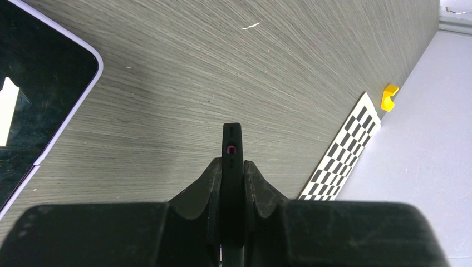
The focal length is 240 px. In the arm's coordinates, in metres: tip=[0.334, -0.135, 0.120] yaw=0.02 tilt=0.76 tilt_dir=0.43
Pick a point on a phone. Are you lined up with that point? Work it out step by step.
Phone: at (51, 64)
Spot straight below the gripper: (154, 105)
Offset right in the picture: about -0.062 m
Offset up in the picture: about 0.053 m
Picture right, in the arm's axes = (cos(yaw), sin(yaw)) = (cos(0.02), sin(0.02)) = (1.000, 0.020)
Picture up, in the arm's axes = (-sin(yaw), cos(yaw)) = (-0.020, 1.000)
Move = offset right * picture right + offset up * picture up = -0.062 * (1.000, 0.020) + 0.053 * (-0.020, 1.000) = (-0.063, 0.052) m
Goal = tip + move = (0.334, -0.135) + (-0.063, 0.052) = (0.271, -0.083) m
Length of the move = sqrt((-0.063)^2 + 0.052^2) = 0.082 m
Lined up (within 0.02 m)? 0.082 >= 0.02, so no
